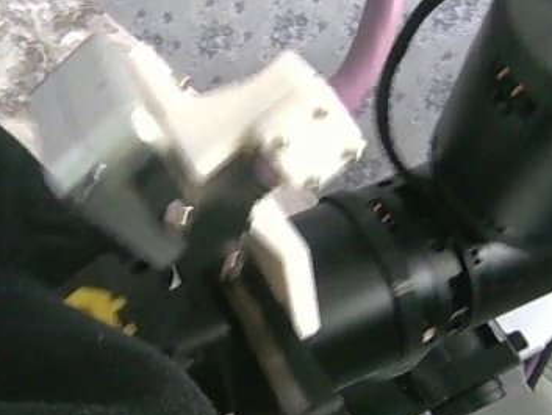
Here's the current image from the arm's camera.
Not the pixel distance, the real one: how far is the spot at pixel 168,24 from the spot at pixel 232,104?
63.2 centimetres

Is the spot at pixel 168,24 farther from the camera than the spot at pixel 116,132, or is it the other way around?
The spot at pixel 168,24

Range to the spot at pixel 422,274?
18.1 centimetres

What's the as-the-crow-flies distance from the spot at pixel 422,274 to the spot at pixel 548,218?
4.1 centimetres

What's the depth to the spot at pixel 224,169?
12.1 centimetres

